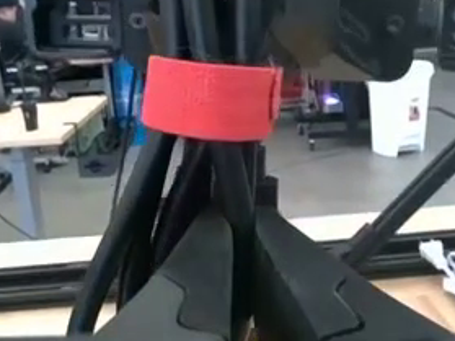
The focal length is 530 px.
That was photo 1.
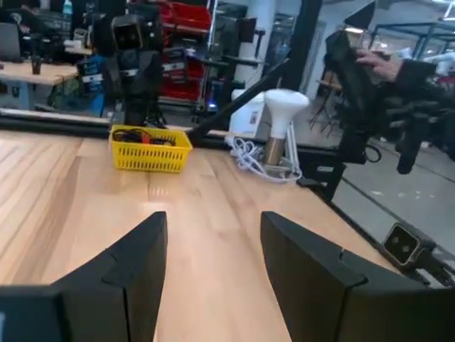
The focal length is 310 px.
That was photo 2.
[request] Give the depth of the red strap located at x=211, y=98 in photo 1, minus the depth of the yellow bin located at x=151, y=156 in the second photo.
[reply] -48.4cm
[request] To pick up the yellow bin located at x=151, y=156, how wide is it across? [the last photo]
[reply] about 14.6cm
